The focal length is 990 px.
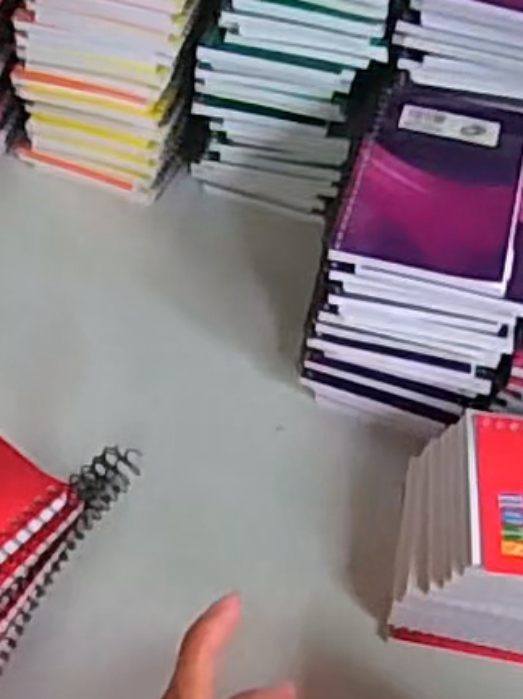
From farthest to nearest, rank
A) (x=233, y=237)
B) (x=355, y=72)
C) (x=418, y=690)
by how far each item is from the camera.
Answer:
(x=233, y=237) → (x=355, y=72) → (x=418, y=690)

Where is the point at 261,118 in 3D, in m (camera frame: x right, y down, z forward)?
(0.000, -0.137, 0.585)

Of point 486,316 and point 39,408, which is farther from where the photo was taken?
point 39,408

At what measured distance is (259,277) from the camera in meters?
0.590

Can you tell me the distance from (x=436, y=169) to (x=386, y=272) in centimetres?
11.7

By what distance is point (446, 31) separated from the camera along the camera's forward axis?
0.506 m

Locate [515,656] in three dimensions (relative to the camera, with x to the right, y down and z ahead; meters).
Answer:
(0.113, 0.136, 0.444)

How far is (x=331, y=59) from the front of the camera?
538 millimetres

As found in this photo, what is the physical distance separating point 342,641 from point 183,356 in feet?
0.598

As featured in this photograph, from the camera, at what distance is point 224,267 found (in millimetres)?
596

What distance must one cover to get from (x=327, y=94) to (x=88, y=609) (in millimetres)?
309

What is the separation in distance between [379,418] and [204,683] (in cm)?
21.8

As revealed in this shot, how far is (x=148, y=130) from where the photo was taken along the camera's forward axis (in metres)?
0.587

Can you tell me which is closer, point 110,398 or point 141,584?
point 141,584

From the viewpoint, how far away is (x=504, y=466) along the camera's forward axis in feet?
1.439

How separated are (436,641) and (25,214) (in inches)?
13.65

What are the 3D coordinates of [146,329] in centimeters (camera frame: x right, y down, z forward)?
(-6.5, -1.2, 56.4)

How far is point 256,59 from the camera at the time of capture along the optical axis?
1.841ft

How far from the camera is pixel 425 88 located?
1.745ft

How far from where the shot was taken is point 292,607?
46.0 cm

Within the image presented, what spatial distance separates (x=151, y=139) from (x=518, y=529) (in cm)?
31.7

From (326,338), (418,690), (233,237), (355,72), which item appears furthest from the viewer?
(233,237)

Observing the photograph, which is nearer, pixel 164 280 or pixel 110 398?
pixel 110 398
